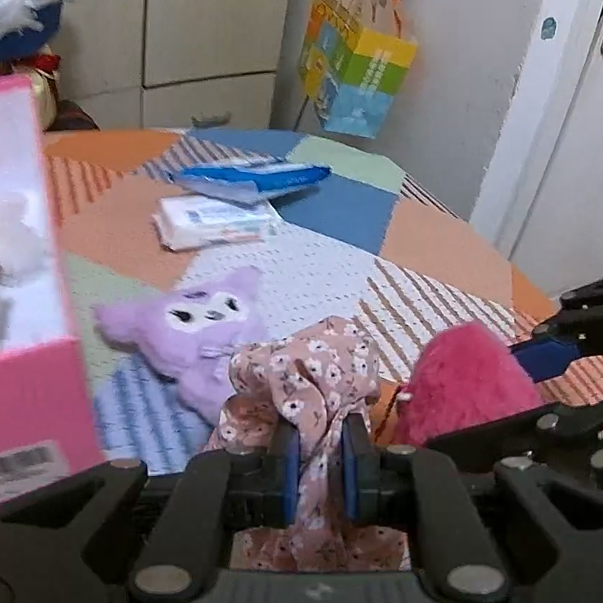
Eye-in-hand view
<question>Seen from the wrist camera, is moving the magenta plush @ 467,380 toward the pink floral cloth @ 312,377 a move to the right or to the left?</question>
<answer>Left</answer>
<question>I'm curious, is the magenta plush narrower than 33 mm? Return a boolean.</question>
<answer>False</answer>
